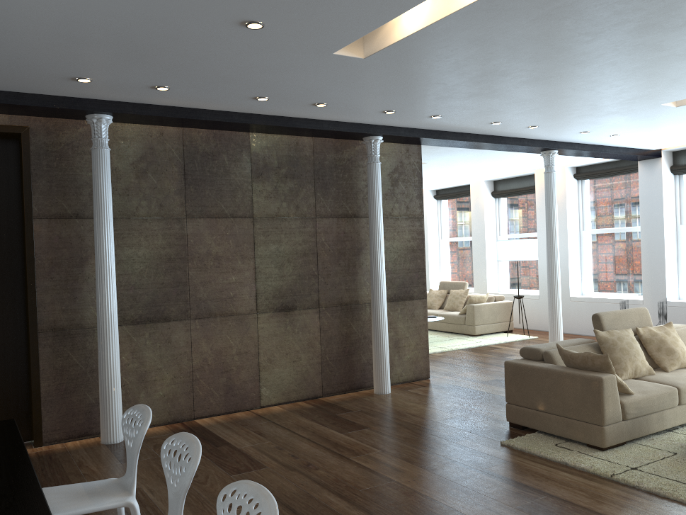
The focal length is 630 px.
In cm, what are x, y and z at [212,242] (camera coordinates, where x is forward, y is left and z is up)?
(635, 132, 15)

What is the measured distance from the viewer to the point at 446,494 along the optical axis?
13.5 ft

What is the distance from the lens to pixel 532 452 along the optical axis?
4.83 metres

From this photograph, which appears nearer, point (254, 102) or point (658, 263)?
point (254, 102)

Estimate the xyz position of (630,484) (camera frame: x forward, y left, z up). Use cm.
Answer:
(413, -188, -149)

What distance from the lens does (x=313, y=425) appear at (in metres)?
5.87

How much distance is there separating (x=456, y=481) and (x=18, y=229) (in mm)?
4314

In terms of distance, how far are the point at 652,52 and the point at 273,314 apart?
13.8ft

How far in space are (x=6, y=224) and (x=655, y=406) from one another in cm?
575

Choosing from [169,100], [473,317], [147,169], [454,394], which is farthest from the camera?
[473,317]

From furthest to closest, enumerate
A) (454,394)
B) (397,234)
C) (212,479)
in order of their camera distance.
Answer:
(397,234) → (454,394) → (212,479)

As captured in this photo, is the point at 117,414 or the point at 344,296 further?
the point at 344,296

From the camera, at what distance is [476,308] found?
445 inches

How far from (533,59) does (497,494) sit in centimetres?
312

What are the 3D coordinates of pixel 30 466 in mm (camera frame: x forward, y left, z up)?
(2686, 1341, -897)

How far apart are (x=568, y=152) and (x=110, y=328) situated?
6.54m

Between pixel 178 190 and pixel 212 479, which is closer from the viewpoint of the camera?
pixel 212 479

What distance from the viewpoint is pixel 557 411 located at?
16.8 feet

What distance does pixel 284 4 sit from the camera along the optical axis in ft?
11.5

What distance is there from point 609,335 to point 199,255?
13.0ft

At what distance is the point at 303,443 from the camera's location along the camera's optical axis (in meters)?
5.33

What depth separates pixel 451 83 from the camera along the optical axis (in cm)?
531

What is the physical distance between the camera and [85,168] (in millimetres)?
5716
